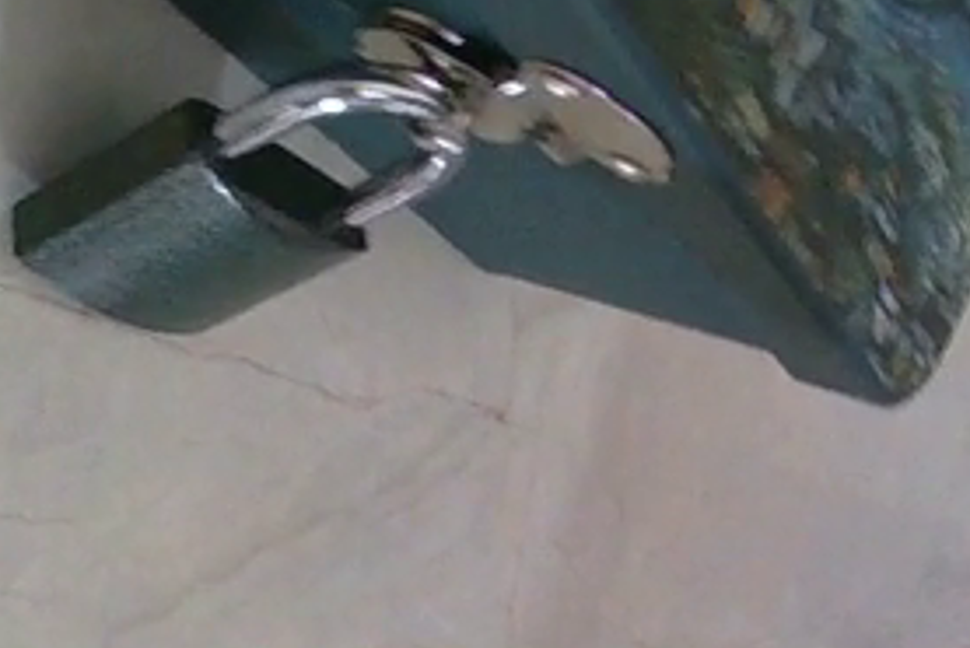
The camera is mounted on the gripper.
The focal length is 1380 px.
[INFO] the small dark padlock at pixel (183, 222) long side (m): 0.05
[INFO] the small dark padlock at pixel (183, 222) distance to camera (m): 0.15
